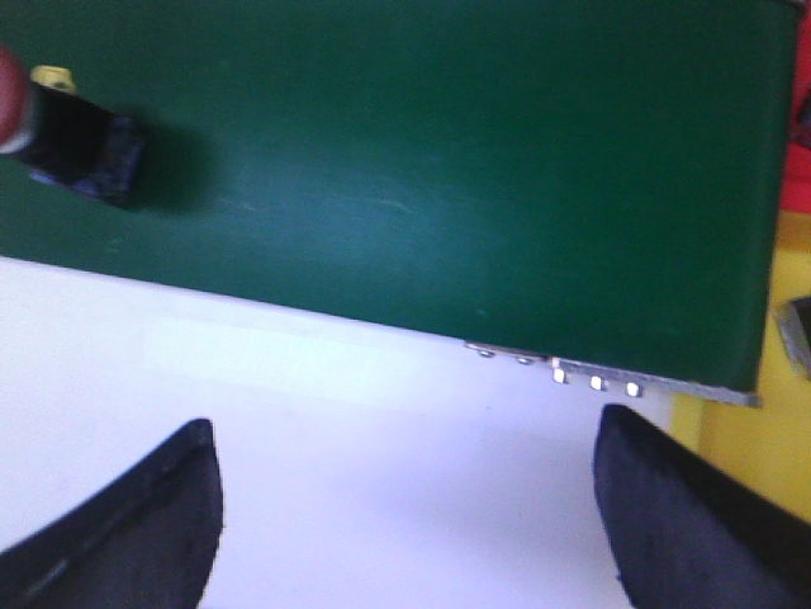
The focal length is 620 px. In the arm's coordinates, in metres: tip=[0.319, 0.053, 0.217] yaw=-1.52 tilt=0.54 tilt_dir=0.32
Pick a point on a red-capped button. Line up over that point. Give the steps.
Red-capped button: at (13, 72)
Where the gripper would land: (474, 412)
Offset right in the picture: about -0.150 m
Offset up in the picture: about 0.129 m
Picture right, in the arm's axes = (cos(yaw), sin(yaw)) = (cos(-1.52), sin(-1.52)) = (0.051, -0.999)
Picture up, in the arm's axes = (-sin(yaw), cos(yaw)) = (0.999, 0.051)
Move = offset right * picture right + offset up * picture up = -0.150 * (0.051, -0.999) + 0.129 * (0.999, 0.051) = (0.121, 0.156) m
Target = tip + move = (0.319, 0.053) + (0.121, 0.156) = (0.440, 0.209) m
Distance to move = sqrt(0.121^2 + 0.156^2) = 0.197 m
Lined up to begin with (within 0.02 m)? 0.197 >= 0.02, so no
